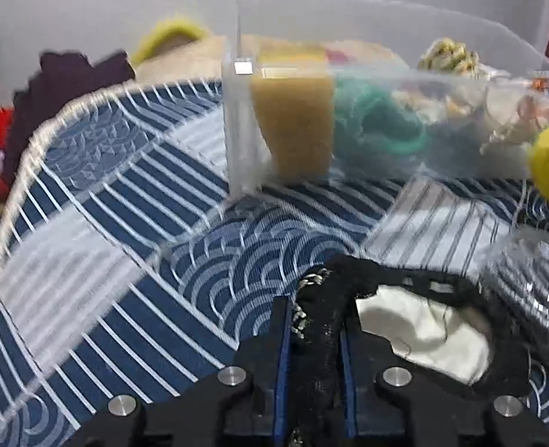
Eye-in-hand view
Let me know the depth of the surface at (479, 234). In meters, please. About 0.182 m.
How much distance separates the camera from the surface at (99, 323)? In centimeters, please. About 14.3 cm.
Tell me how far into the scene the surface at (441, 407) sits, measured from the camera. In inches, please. About 2.5 in.
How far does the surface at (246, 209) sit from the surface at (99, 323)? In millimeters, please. About 94 mm.
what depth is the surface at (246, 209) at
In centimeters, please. About 18.9 cm.
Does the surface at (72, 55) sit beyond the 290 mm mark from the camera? Yes.
